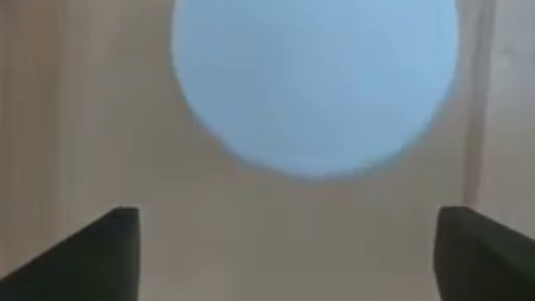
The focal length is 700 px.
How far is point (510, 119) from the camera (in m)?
0.154
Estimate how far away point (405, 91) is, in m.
0.085
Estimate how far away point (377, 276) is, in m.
0.156
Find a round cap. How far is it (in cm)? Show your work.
Pixel: (314, 9)
Edges: (172, 36), (456, 36)
Size in pixels = 456 - 172 = 284 px
Actual size ≈ 3.5 cm
Distance = focal length * actual size / size in pixels = 700 * 3.5 / 284 = 8.6 cm
